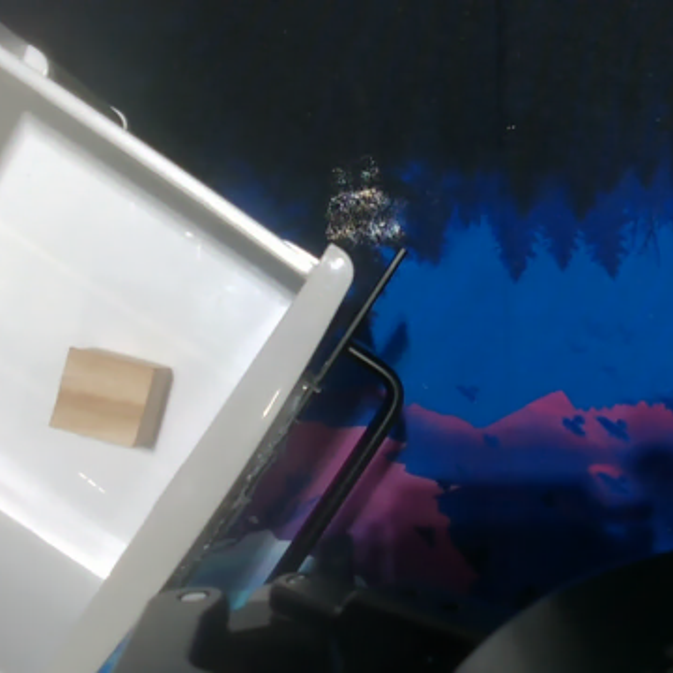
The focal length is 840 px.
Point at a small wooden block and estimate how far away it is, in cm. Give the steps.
Position in the image: (111, 399)
Endpoints: (60, 384), (161, 410)
Span in pixels = sqrt((161 - 60)^2 + (410 - 384)^2) = 104 px
True span ≈ 3.6 cm
Distance = focal length * true span / span in pixels = 840 * 3.6 / 104 = 29.1 cm
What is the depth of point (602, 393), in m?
0.430
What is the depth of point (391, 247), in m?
0.429
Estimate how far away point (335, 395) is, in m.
0.431
